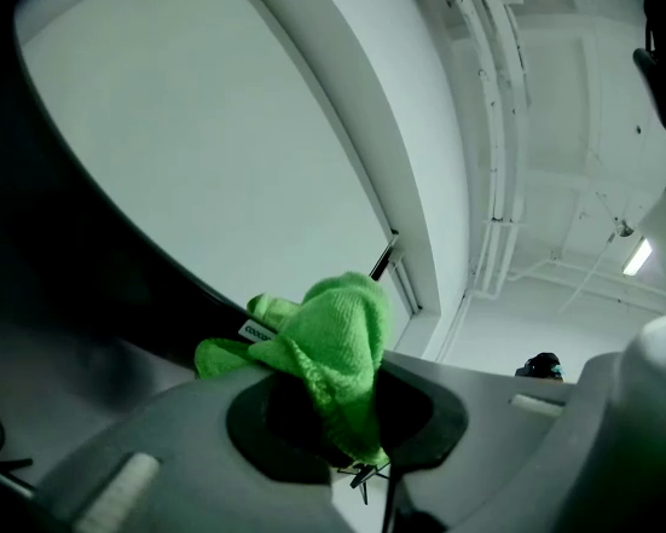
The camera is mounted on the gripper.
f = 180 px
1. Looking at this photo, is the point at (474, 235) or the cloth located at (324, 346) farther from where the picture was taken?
the point at (474, 235)
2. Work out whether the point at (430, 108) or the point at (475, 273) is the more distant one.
the point at (475, 273)
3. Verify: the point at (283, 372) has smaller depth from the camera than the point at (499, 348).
yes
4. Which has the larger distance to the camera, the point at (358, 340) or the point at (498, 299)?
the point at (498, 299)
